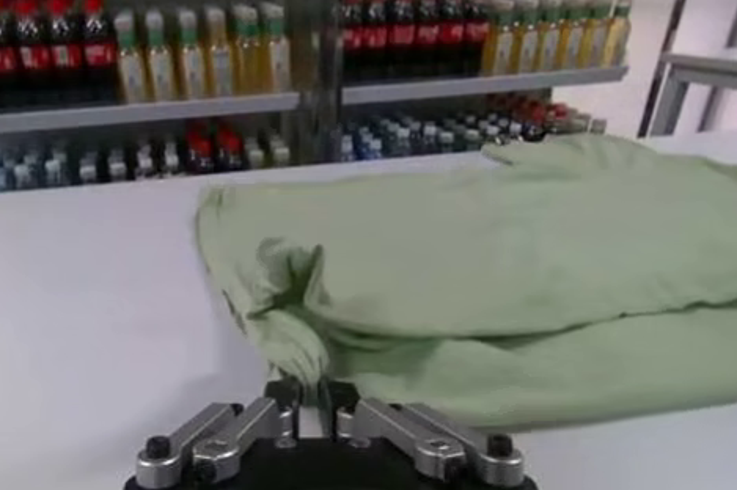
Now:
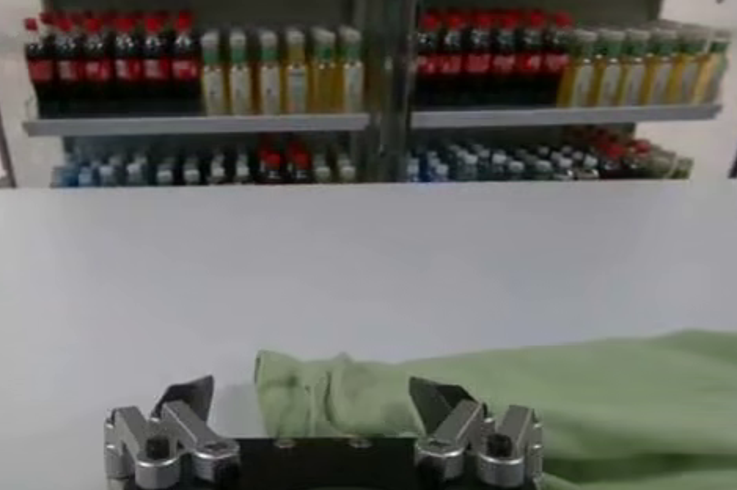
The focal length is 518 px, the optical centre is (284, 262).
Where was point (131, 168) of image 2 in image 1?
[49, 166]
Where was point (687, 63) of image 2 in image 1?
[595, 27]
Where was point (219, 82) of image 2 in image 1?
[138, 67]
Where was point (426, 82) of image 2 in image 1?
[353, 57]
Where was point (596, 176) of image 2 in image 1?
[521, 141]
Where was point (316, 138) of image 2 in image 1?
[246, 122]
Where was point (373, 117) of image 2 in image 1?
[302, 95]
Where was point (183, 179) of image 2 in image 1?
[108, 174]
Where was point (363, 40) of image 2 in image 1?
[286, 15]
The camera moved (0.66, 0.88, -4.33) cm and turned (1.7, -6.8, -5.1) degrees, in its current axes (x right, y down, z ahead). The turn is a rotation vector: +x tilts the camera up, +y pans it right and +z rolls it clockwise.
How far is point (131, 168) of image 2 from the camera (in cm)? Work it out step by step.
In image 1: (49, 166)
Lens distortion: small
With the camera's turn undone = (49, 166) rotated by (-1.7, 6.8, 5.1) degrees = (129, 169)
Disparity in x = 129 − 131 = -2 px, too small to triangulate
Depth by eye ≈ 136.9 cm
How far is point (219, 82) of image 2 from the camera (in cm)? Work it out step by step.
In image 1: (138, 67)
Lens distortion: small
With the camera's turn undone = (138, 67) rotated by (-1.7, 6.8, 5.1) degrees = (220, 80)
Disparity in y = 80 − 82 = -2 px, too small to triangulate
Depth by eye ≈ 129.2 cm
